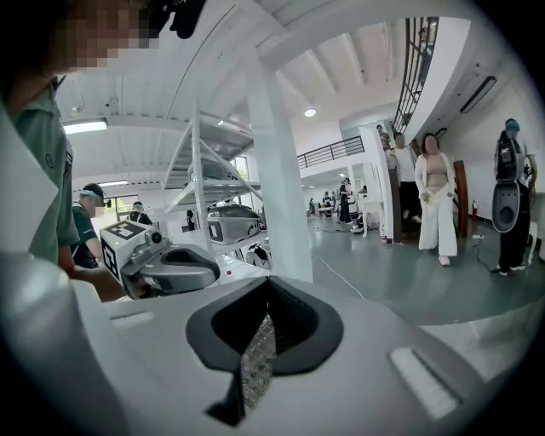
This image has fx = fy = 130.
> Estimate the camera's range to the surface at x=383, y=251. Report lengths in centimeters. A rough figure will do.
It's 162 centimetres away.
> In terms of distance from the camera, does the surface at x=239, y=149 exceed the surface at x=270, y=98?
yes
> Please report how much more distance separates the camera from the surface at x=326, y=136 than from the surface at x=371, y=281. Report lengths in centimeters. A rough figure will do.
Close to 453 centimetres.
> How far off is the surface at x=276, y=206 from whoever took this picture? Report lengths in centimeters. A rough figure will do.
Roughly 88 centimetres.
